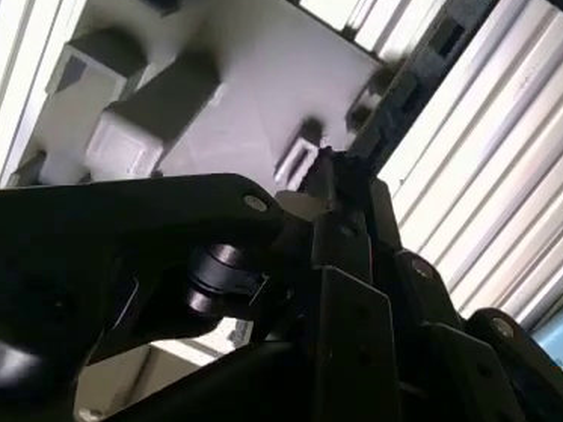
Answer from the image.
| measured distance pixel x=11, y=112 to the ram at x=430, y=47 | 0.337 m |
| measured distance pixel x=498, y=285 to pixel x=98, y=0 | 0.329 m |
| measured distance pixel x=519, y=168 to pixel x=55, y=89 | 0.293 m |
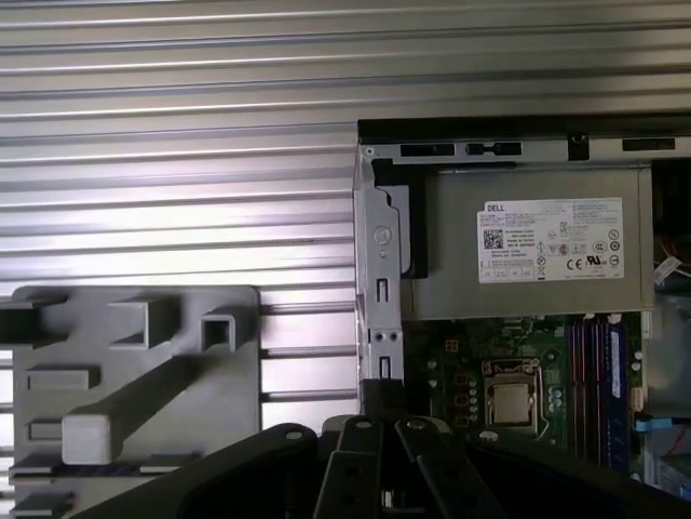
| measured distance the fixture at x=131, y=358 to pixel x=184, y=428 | 0.077 m |
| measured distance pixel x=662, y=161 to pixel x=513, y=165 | 0.077 m |
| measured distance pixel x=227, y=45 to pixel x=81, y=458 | 0.332 m |
